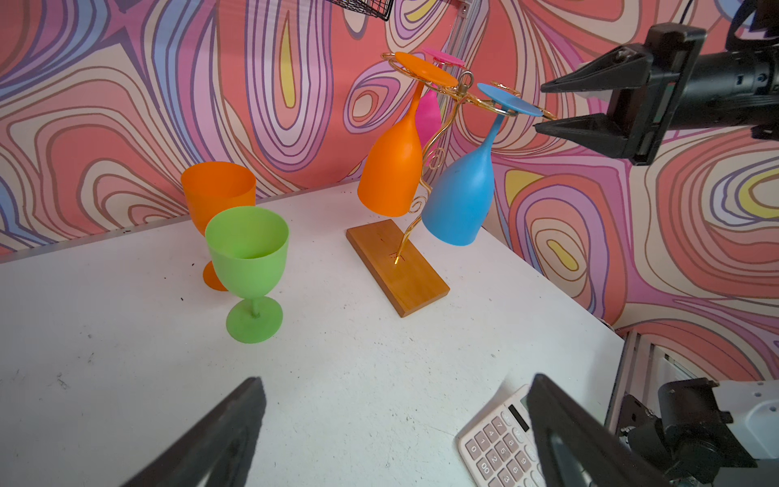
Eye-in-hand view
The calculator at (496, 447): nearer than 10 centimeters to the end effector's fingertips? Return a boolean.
false
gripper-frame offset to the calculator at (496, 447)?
14.0 centimeters to the right, 30.1 centimeters down, 14.2 centimeters forward
